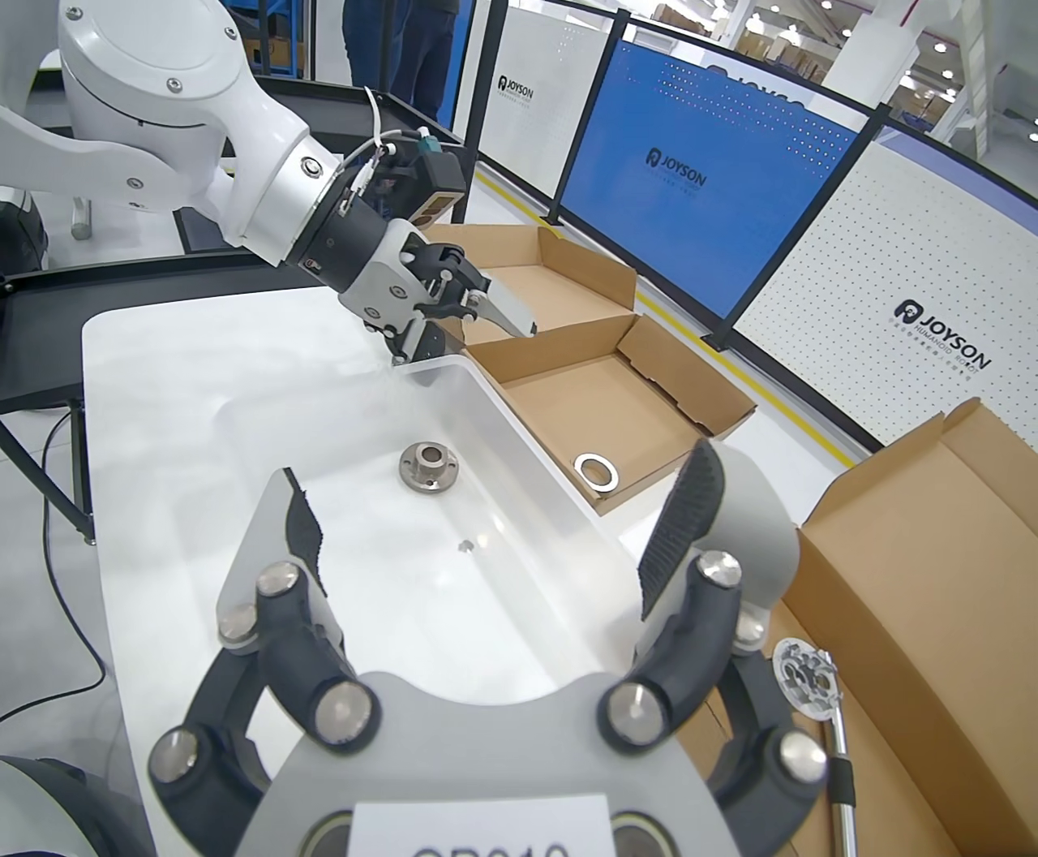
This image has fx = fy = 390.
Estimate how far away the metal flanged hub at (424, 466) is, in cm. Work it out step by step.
True size ≈ 5.2 cm
Edge pixels: (400, 463), (457, 471)
Size in pixels = sqrt((457 - 400)^2 + (471 - 463)^2) = 58 px
Depth = focal length * true size / size in pixels = 390 * 5.2 / 58 = 35.0 cm
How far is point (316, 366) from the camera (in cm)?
40.9
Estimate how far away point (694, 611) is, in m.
0.065
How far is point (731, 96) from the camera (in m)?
1.665
